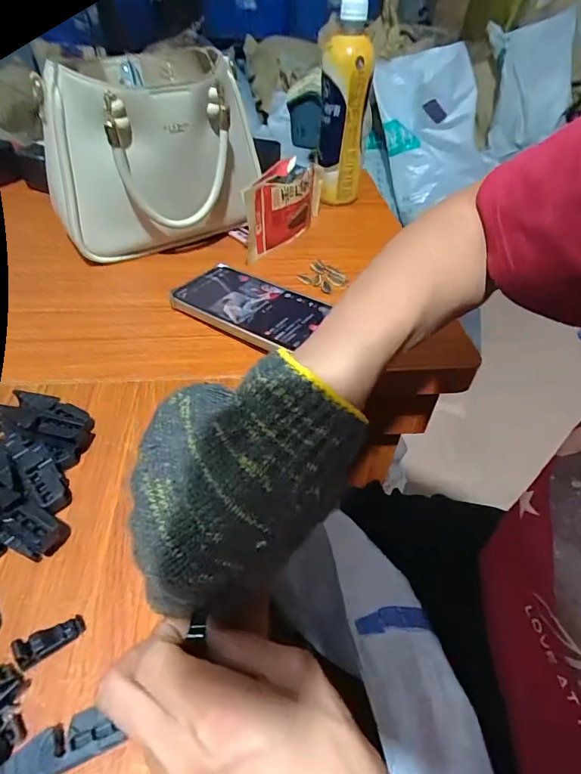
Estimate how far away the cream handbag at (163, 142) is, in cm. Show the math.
Edge pixels: (44, 157), (257, 157)
Real size ≈ 23.6 cm
Apparent size = 257 - 44 = 213 px
Focal length ≈ 430 px
Distance = focal length × real size / apparent size = 430 × 23.6 / 213 = 47.6 cm
